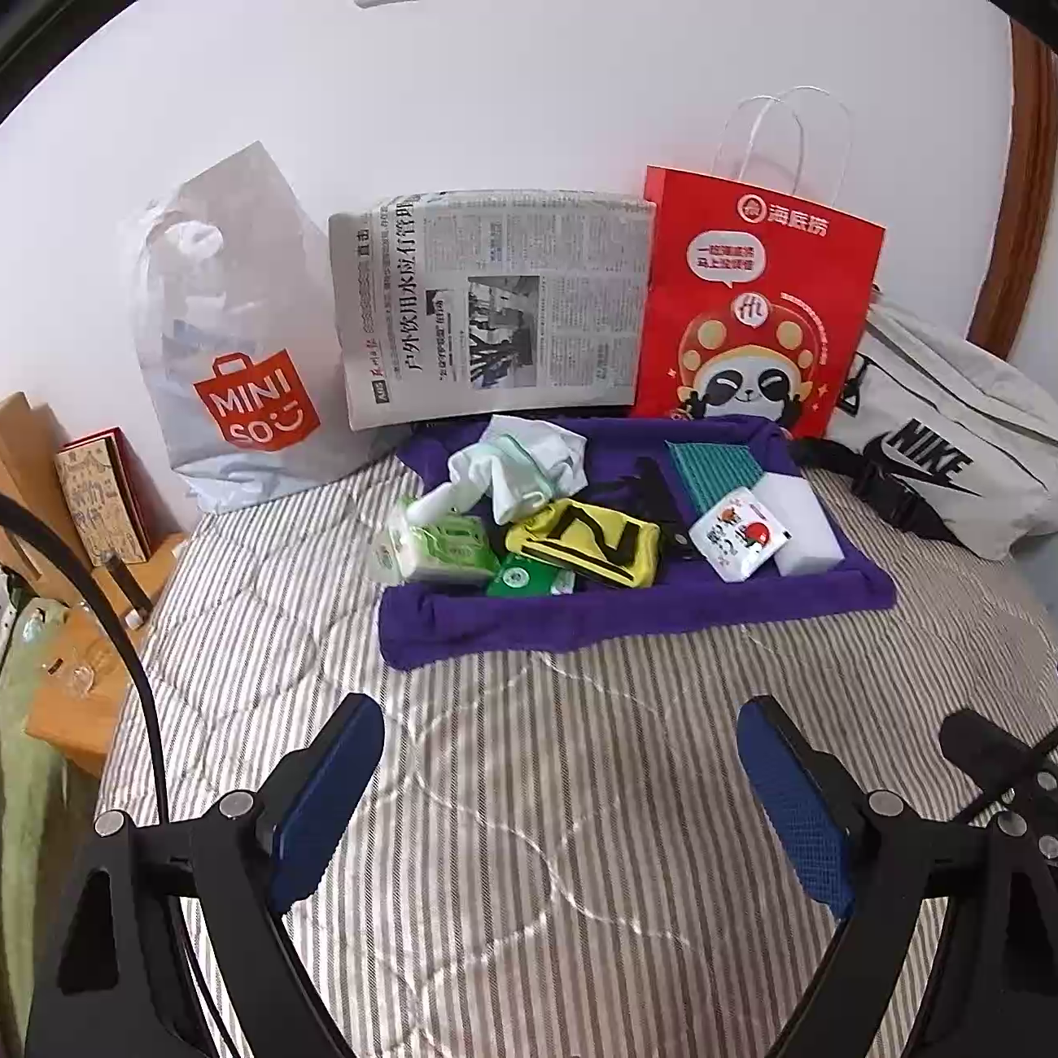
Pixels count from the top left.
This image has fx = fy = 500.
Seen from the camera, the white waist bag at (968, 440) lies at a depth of 0.375 m.
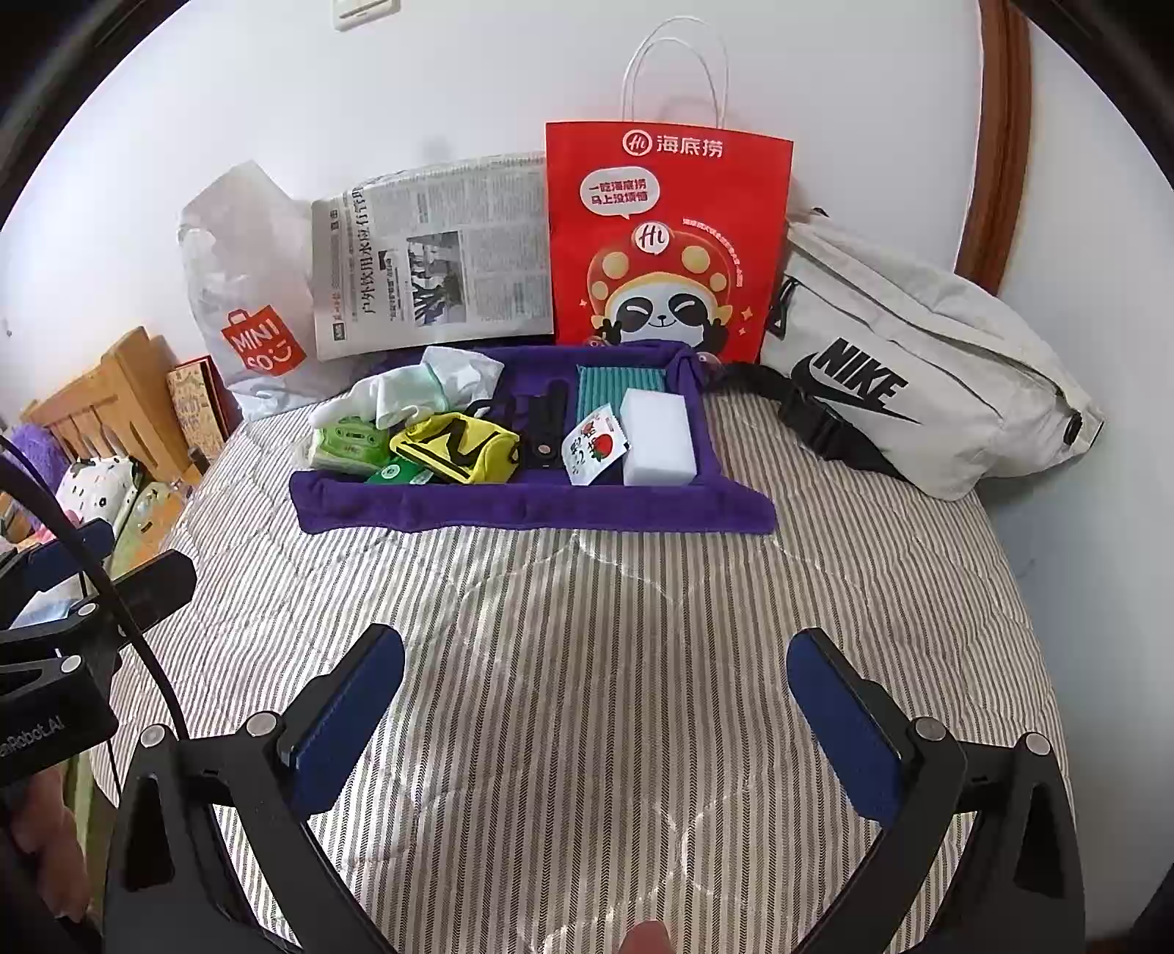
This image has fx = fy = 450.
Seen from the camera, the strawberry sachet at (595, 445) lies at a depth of 0.360 m.
